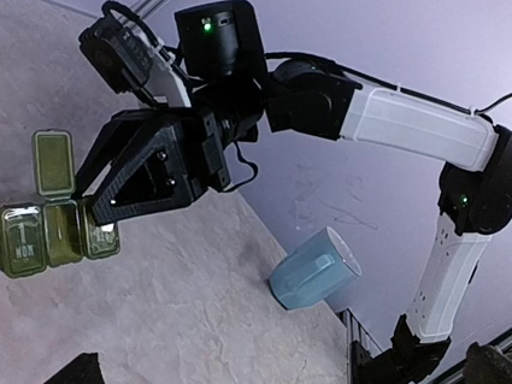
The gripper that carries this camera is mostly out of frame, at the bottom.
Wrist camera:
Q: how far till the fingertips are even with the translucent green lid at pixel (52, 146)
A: 0.154 metres.
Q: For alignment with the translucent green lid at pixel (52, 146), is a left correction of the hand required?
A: Yes.
